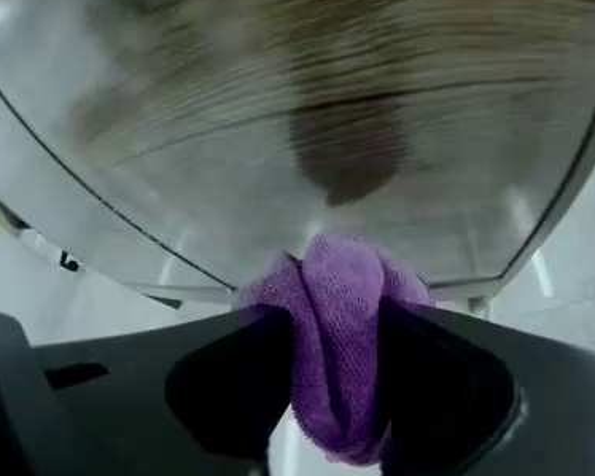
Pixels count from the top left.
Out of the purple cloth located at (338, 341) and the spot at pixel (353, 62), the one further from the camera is the purple cloth located at (338, 341).
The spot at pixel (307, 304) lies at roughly 9.5 cm from the camera.
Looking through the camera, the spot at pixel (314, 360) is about 9.4 cm away.
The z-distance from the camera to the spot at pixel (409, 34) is 5.4 cm.
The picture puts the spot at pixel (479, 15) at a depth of 4.1 cm.
